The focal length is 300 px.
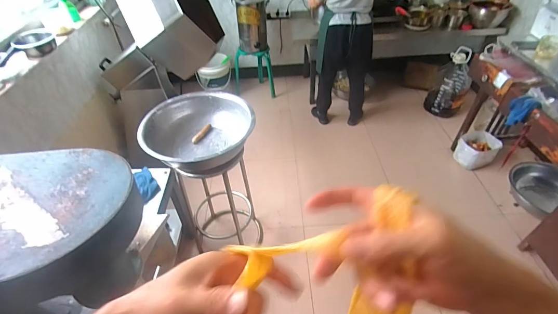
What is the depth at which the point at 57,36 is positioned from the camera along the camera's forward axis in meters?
1.475

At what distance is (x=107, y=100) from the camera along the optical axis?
184.3 centimetres

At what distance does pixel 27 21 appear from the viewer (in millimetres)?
1475

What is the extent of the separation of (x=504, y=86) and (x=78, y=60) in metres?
2.276

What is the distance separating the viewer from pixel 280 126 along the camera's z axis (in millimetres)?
2600

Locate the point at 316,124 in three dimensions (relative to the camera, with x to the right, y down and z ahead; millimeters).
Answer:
(317, -277, 2589)

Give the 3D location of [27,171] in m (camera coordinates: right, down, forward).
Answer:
(-0.455, 0.026, 0.549)

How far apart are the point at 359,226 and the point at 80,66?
6.088 ft

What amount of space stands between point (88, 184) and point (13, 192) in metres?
0.114

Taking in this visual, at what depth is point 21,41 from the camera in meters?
1.357

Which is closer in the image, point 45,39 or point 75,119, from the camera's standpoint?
point 45,39

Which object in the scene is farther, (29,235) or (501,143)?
(501,143)

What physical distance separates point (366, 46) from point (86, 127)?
188.9 centimetres

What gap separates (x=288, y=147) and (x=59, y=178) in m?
1.864

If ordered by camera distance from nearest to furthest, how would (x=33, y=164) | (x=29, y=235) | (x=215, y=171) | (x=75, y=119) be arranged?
1. (x=29, y=235)
2. (x=33, y=164)
3. (x=215, y=171)
4. (x=75, y=119)

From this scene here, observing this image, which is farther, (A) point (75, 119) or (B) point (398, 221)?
(A) point (75, 119)

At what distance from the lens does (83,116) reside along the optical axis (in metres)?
1.628

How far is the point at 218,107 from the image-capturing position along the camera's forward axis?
4.446 ft

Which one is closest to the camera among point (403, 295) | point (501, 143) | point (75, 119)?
point (403, 295)

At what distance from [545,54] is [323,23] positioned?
128.7 centimetres

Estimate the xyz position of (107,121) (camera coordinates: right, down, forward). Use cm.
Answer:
(-104.6, -21.4, 185.1)

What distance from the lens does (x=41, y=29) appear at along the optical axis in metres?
1.527

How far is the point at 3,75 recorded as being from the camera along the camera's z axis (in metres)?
1.181
